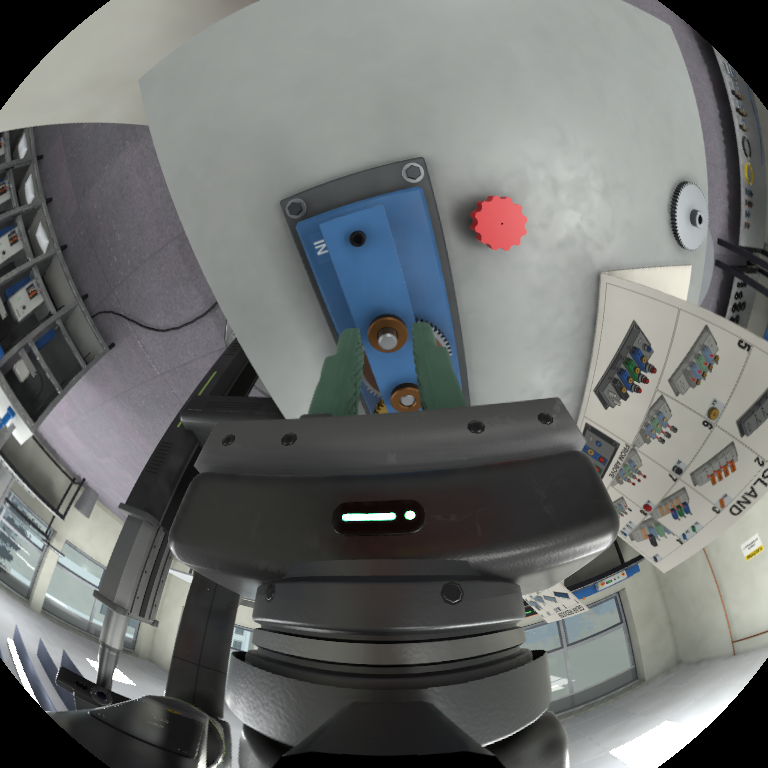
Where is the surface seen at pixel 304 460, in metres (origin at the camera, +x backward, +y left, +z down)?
(-0.068, 0.020, 0.019)

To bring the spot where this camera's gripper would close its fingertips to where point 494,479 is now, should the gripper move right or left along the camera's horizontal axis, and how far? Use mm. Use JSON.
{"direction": "right", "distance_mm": 22}

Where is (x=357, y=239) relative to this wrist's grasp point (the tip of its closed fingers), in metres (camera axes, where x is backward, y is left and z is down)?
(0.008, 0.018, -0.061)

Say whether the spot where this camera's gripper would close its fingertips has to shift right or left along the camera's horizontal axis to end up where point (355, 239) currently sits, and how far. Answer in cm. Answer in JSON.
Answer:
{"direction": "left", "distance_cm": 1.9}

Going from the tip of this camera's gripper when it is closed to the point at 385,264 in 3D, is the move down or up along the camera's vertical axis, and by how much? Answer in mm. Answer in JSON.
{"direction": "up", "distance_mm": 49}

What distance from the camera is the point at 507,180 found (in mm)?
185

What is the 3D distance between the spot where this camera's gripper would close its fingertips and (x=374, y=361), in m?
0.050

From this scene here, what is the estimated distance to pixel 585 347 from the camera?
11.22 inches

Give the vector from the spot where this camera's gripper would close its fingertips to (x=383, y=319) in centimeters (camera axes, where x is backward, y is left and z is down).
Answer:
(-1.9, 0.2, -1.7)

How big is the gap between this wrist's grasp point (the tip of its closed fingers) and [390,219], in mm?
107

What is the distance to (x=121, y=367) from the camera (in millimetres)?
1341

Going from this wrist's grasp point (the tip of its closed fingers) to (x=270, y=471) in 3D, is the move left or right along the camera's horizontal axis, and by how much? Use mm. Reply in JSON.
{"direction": "left", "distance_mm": 31}

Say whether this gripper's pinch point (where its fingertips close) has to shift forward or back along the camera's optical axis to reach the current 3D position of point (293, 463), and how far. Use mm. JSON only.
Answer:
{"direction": "back", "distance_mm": 95}

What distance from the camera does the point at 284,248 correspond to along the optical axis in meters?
0.226

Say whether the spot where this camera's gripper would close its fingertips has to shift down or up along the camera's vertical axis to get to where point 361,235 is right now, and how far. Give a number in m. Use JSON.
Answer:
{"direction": "up", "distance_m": 0.061}

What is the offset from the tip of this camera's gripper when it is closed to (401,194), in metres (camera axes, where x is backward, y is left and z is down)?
(-0.020, -0.012, -0.118)

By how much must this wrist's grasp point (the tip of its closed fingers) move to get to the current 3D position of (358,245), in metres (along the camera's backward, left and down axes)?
(0.009, 0.017, -0.056)
